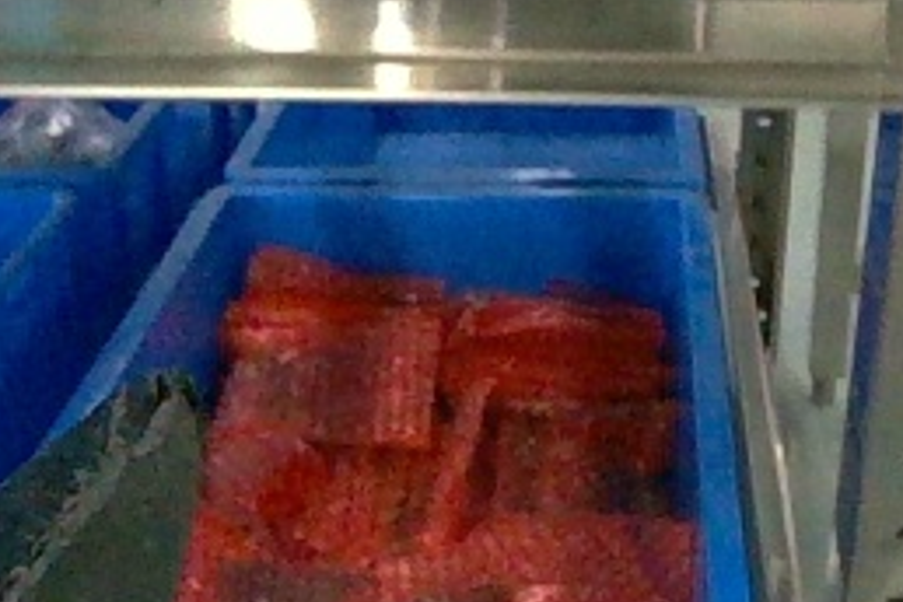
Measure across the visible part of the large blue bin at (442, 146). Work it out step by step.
Actual span: about 34.5 cm
Opposite edges: (243, 143), (702, 150)
Span in pixels = sqrt((702 - 243)^2 + (150 - 143)^2) = 459 px
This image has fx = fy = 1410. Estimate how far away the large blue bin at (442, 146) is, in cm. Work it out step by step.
Depth = focal length * actual span / span in pixels = 1410 * 34.5 / 459 = 106.0 cm
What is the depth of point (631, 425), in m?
0.897
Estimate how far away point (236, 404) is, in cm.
86.5
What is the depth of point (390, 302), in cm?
95.0
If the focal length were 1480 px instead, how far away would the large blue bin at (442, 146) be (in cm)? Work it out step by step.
Depth = focal length * actual span / span in pixels = 1480 * 34.5 / 459 = 111.2 cm
